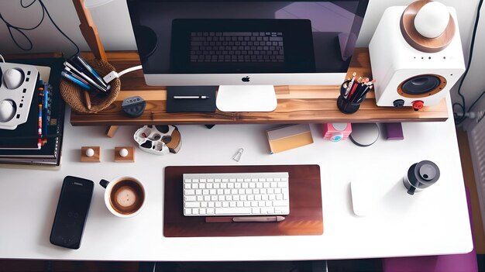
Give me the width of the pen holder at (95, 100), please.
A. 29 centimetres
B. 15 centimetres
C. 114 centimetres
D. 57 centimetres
B. 15 centimetres
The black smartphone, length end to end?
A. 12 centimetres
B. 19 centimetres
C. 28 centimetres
B. 19 centimetres
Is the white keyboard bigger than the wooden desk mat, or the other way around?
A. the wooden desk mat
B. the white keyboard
A. the wooden desk mat
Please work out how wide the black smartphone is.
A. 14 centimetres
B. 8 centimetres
B. 8 centimetres
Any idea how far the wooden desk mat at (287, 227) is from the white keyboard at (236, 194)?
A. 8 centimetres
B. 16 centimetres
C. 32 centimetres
B. 16 centimetres
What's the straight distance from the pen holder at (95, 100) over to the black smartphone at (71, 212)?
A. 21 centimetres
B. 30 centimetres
B. 30 centimetres
